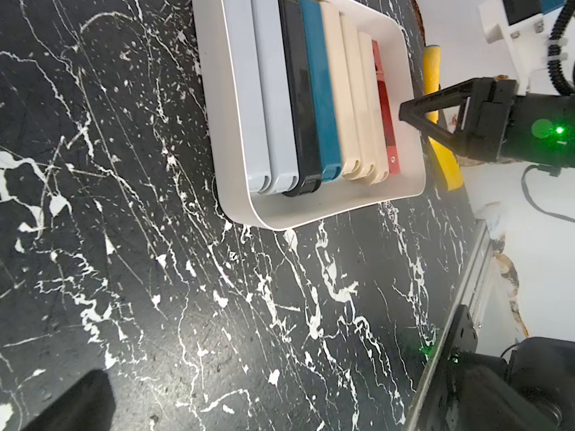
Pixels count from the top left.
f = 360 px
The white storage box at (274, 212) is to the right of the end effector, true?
No
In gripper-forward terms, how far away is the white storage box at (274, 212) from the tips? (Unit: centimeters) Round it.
17 cm
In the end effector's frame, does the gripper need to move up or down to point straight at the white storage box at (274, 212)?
Down
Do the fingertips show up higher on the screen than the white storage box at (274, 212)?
No
